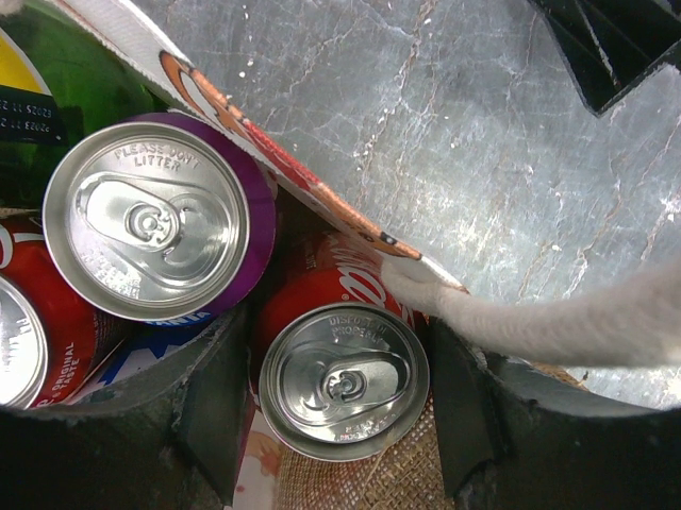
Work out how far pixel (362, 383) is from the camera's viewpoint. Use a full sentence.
From the lens, pixel (362, 383) is about 4.7 in away.
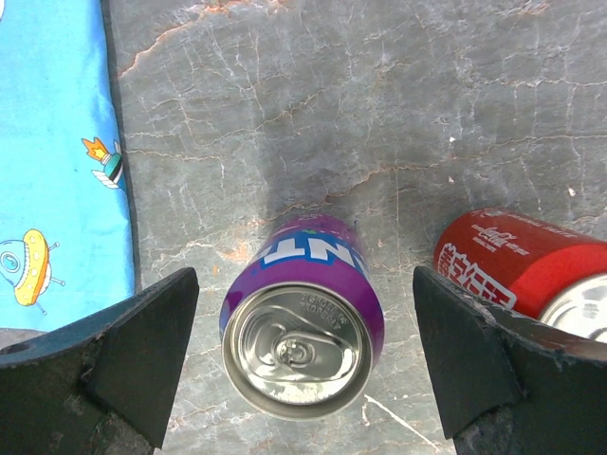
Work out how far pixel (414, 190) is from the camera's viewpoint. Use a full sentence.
From the lens, pixel (414, 190) is about 9.0 in away.
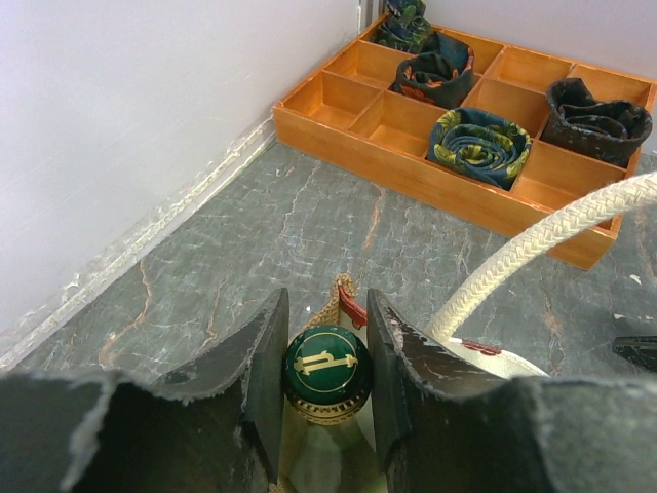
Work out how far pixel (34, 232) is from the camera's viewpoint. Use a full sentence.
From the lens, pixel (34, 232) is about 11.2 in away.
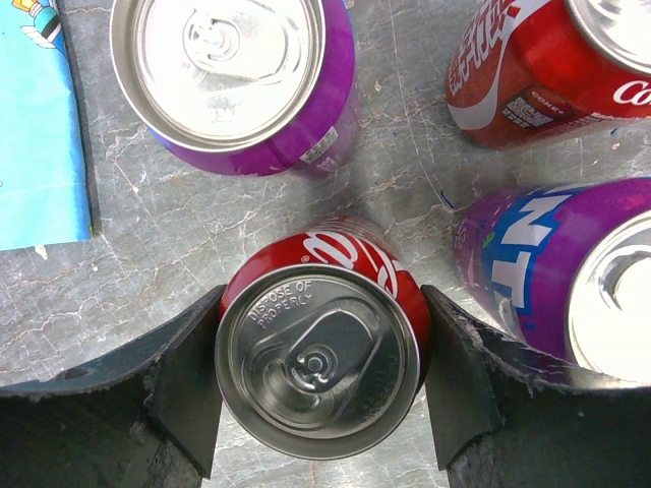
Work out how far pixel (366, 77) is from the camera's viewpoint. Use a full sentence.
From the lens, pixel (366, 77) is about 7.9 in away.
